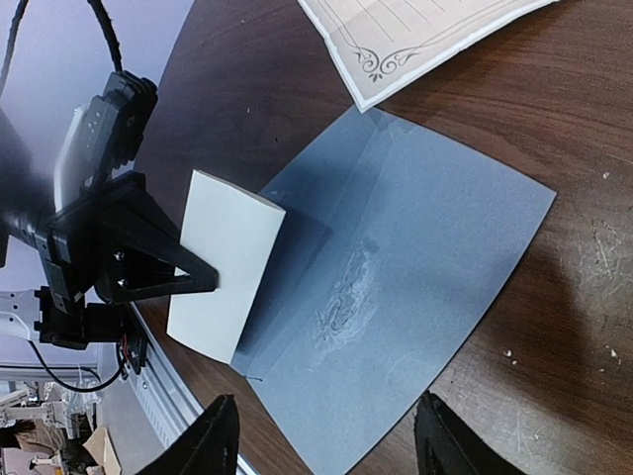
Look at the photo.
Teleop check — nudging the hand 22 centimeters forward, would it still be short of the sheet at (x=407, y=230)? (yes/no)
no
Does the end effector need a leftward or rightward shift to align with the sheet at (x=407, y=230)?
Easy: right.
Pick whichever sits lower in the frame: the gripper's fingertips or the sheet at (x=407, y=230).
In the frame, the gripper's fingertips appear lower than the sheet at (x=407, y=230).
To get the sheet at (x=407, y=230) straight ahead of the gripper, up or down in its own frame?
The gripper should go up.
